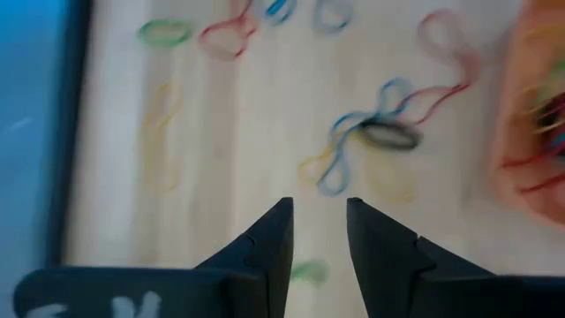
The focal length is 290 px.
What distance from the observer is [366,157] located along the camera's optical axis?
29.2 centimetres

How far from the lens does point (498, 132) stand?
26.2 cm

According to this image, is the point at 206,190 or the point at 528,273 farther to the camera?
the point at 206,190

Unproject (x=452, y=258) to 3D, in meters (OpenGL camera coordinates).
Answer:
(0.037, -0.021, -0.063)

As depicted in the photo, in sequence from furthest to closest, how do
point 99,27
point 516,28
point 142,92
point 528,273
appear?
point 99,27 → point 142,92 → point 516,28 → point 528,273

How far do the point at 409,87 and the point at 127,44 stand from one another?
14.69 inches

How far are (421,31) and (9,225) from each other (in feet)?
1.98

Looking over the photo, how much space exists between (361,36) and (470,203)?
0.20m

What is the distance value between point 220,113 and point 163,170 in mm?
102

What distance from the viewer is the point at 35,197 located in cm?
41.0

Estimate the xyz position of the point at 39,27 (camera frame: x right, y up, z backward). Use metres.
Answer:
(-0.388, 0.211, -0.447)

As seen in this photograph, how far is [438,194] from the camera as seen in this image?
0.884ft

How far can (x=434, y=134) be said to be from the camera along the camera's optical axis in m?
0.28

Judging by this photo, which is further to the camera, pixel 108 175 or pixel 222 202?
pixel 108 175

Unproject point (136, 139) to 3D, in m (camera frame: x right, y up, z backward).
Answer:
(-0.196, 0.030, -0.374)

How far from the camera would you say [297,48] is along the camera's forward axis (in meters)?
0.33

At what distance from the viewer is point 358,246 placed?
90mm

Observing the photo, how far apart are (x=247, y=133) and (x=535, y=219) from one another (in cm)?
28.7

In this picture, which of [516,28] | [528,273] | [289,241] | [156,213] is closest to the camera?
[289,241]

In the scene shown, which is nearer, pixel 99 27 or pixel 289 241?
pixel 289 241

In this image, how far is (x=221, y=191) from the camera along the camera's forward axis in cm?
33.3

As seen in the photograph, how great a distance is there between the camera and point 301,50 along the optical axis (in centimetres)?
32.4

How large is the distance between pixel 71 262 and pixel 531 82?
56.6 cm
